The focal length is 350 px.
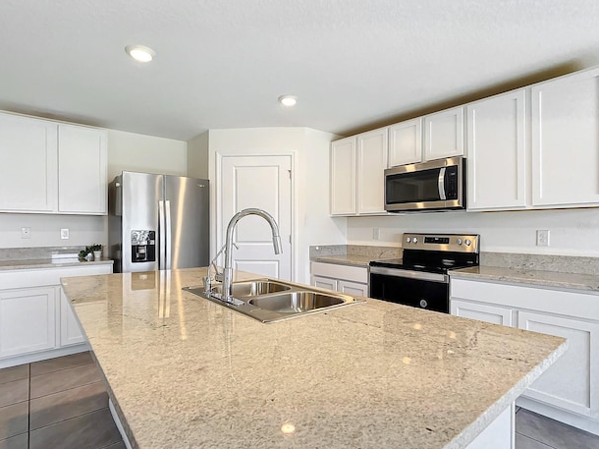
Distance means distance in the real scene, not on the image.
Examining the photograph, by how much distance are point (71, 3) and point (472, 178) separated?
8.84 feet

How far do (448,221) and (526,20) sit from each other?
172 cm

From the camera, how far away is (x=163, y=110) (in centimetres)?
316

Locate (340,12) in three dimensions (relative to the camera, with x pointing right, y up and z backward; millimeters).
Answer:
(202, 1051, -1726)

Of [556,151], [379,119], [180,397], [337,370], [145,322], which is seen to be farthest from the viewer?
[379,119]

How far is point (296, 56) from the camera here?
2165 mm

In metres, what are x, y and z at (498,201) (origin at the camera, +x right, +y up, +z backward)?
(1.43, 0.16, -2.50)

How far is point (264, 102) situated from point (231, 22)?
1.15 meters

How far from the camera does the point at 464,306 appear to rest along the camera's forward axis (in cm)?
242

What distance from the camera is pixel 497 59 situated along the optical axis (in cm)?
218

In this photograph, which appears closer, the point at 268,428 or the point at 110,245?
the point at 268,428

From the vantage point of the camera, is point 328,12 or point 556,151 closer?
point 328,12

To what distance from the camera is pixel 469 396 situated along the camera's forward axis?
0.65 meters

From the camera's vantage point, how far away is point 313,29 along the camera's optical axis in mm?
1876

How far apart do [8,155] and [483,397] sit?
3.80 metres

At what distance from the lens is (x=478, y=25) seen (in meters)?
1.82

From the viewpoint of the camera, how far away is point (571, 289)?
198 centimetres

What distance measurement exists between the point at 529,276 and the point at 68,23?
9.96 feet

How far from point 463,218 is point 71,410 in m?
3.25

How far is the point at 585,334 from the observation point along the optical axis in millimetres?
1945

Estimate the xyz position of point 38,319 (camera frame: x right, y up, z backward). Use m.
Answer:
(-2.23, -0.81, -2.96)

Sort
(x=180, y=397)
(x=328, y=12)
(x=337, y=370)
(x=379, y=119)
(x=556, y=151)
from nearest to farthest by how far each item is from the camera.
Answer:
(x=180, y=397)
(x=337, y=370)
(x=328, y=12)
(x=556, y=151)
(x=379, y=119)

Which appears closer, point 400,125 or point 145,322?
point 145,322
